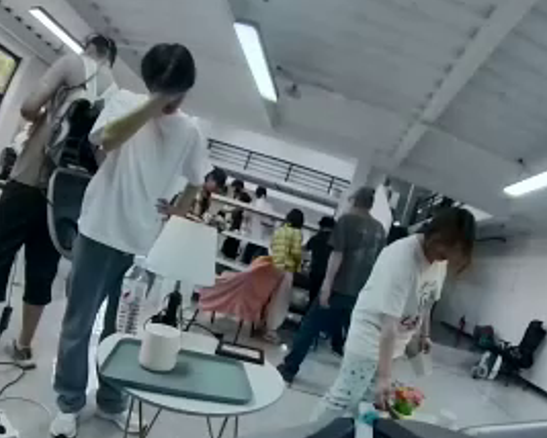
how about the spot at (347,91), is it farther than 5 ft from the camera
yes
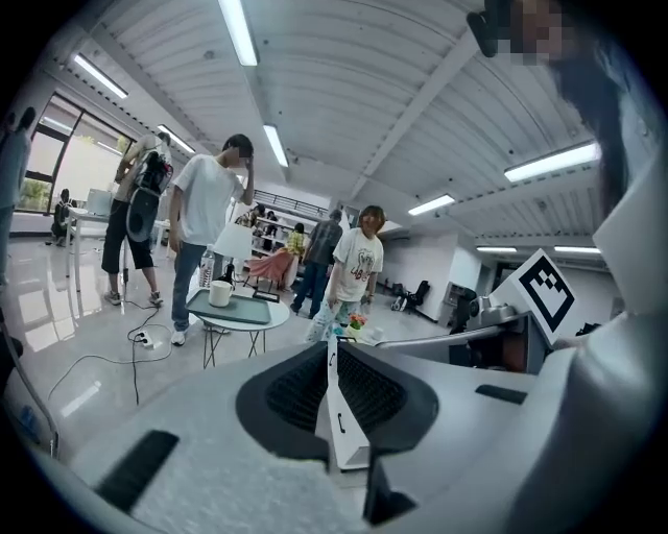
how about the cup at (220,293), is it farther than 1 ft from the camera
yes
